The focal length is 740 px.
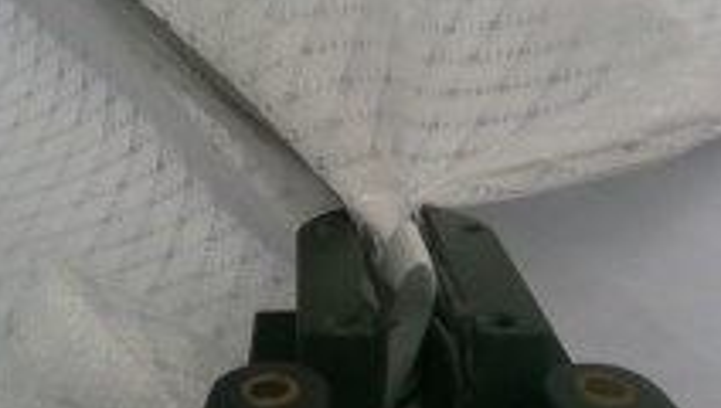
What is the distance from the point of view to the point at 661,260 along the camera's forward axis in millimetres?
147

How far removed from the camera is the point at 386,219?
93 millimetres

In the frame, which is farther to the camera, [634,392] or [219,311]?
[219,311]

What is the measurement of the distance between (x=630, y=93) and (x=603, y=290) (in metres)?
0.038

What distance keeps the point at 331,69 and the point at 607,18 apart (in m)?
0.070

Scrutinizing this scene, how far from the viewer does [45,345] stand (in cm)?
11.8

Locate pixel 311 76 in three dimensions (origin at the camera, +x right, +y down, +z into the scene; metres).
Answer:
(-0.007, -0.018, 0.104)

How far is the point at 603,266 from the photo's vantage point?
0.146 metres

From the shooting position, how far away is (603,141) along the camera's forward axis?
0.123 m

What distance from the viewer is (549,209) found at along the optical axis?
150 mm

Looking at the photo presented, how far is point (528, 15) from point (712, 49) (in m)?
0.044

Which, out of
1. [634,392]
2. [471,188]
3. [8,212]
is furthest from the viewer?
[8,212]

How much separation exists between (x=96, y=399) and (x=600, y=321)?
92mm

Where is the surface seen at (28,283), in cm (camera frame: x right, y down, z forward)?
(-6.0, 1.4, 12.9)

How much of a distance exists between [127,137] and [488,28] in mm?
73

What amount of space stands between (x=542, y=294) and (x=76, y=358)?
86mm

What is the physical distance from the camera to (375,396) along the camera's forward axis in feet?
0.246

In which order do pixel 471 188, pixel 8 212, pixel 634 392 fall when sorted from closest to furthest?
1. pixel 634 392
2. pixel 471 188
3. pixel 8 212

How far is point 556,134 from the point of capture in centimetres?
12.5

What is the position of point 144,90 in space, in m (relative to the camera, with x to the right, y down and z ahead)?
(-0.043, -0.023, 0.146)

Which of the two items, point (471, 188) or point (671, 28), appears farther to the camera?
point (671, 28)

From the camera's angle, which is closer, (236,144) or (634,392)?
(634,392)

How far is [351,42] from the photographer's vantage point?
110 millimetres
